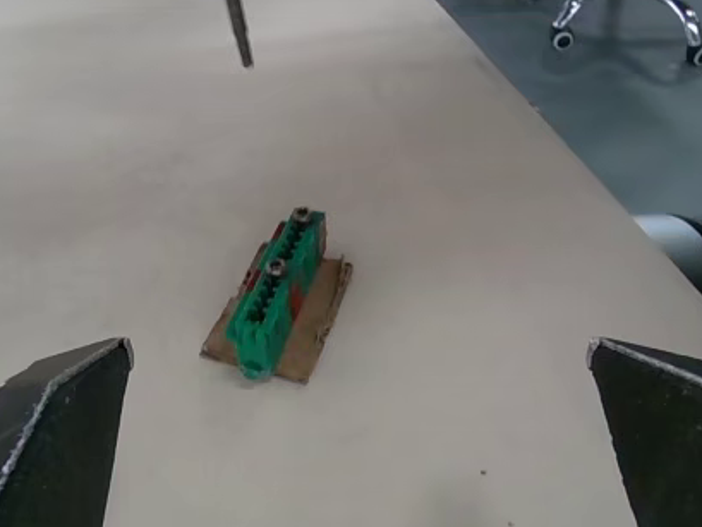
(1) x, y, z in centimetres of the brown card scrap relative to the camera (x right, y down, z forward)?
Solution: (0.2, 0.0, 16.6)
